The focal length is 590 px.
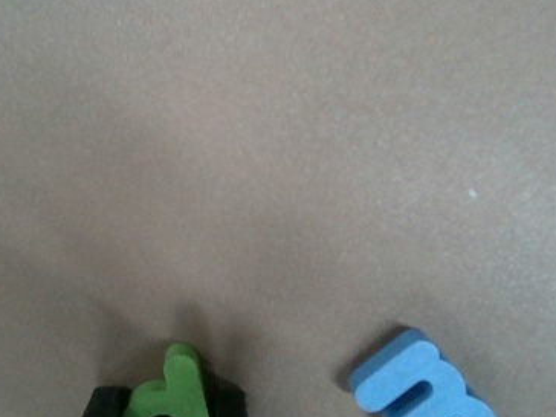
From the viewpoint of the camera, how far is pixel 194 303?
0.492 feet

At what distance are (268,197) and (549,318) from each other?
0.259 feet

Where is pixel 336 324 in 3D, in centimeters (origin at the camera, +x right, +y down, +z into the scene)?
(1.5, 3.0, 15.5)

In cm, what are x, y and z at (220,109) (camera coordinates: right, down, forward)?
(-1.4, -2.4, 14.2)

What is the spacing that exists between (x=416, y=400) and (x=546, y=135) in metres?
0.073

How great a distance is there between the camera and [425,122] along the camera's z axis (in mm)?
148

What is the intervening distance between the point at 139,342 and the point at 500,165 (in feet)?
0.329

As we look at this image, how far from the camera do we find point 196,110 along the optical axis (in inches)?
5.58

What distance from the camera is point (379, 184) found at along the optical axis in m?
0.149

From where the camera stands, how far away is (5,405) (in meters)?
0.149

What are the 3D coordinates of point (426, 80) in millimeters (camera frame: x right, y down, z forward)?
(35, -30, 146)

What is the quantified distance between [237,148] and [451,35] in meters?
0.056

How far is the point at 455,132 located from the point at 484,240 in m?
0.028

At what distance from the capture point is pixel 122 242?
0.145 m

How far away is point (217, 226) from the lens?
0.483ft

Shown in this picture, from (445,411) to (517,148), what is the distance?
0.220 ft

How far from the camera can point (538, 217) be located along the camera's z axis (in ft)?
0.507

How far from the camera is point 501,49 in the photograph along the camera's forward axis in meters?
0.147
